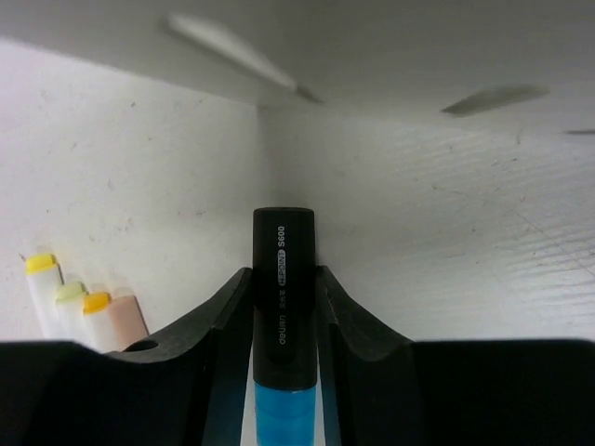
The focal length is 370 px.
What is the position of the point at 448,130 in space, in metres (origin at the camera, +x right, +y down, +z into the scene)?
(0.053, -0.034, 0.131)

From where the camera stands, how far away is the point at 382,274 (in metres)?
0.15

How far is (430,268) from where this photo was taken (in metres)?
0.14

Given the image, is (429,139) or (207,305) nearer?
(207,305)

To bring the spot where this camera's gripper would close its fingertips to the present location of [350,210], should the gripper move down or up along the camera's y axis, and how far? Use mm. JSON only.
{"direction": "up", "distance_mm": 25}

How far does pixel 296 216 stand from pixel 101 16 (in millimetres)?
114

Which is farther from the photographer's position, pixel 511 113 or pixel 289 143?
pixel 289 143

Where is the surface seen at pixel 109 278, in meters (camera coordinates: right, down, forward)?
(-0.092, 0.025, 0.177)

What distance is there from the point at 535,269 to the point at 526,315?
0.061 feet

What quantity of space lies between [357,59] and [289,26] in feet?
0.09

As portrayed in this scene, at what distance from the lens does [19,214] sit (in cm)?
18.0

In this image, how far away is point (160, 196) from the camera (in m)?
0.16

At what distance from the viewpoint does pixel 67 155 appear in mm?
166

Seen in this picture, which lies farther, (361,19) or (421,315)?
(421,315)

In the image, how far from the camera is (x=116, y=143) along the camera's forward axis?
160mm

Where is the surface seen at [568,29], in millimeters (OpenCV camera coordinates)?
(83, -61, 112)

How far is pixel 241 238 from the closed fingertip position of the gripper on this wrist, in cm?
2.5

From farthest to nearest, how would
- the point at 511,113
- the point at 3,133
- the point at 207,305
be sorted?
the point at 3,133 → the point at 511,113 → the point at 207,305

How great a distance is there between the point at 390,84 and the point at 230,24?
0.06m

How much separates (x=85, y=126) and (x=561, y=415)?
185mm

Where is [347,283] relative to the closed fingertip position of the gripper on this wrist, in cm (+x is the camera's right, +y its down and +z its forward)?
(2.5, 0.5, 0.3)

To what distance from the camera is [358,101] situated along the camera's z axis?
0.13 m

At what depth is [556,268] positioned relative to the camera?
0.439 feet

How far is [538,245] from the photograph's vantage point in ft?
0.44

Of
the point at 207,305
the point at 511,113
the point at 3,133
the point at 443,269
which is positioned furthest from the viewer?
the point at 3,133

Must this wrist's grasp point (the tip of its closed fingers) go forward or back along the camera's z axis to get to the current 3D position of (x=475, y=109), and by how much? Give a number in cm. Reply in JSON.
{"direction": "back", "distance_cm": 2.5}
